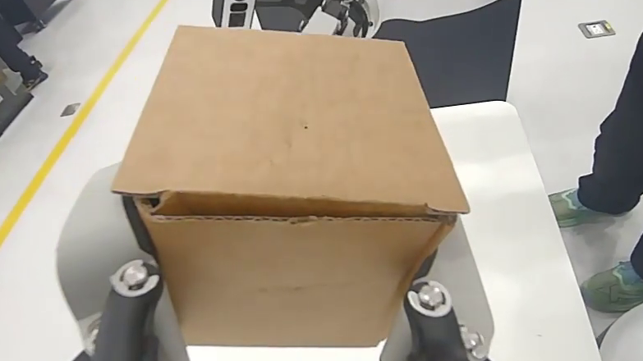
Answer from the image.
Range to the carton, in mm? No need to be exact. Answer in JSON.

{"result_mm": 106}

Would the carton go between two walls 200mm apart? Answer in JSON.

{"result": true}

